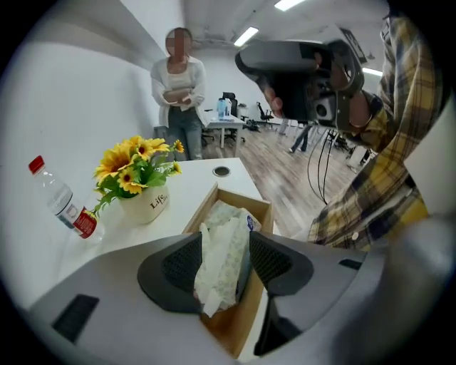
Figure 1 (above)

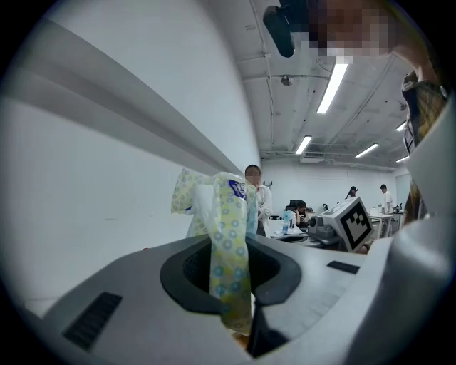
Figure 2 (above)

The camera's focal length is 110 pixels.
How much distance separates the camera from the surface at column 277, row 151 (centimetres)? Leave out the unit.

358.0

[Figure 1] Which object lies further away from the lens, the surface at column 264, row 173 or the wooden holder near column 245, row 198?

surface at column 264, row 173

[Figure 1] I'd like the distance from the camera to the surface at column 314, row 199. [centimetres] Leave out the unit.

123.6

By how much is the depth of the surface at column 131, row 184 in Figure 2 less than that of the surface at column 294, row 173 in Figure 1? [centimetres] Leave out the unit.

130.9

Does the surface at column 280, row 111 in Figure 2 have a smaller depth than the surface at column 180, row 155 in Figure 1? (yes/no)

No.

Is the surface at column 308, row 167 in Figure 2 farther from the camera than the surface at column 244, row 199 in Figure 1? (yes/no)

Yes.

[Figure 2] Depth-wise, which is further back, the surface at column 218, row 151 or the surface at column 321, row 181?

surface at column 321, row 181

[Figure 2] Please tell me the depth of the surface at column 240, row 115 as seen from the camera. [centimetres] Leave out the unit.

119.7

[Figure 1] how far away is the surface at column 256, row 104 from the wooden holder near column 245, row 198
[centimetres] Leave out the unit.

479.5

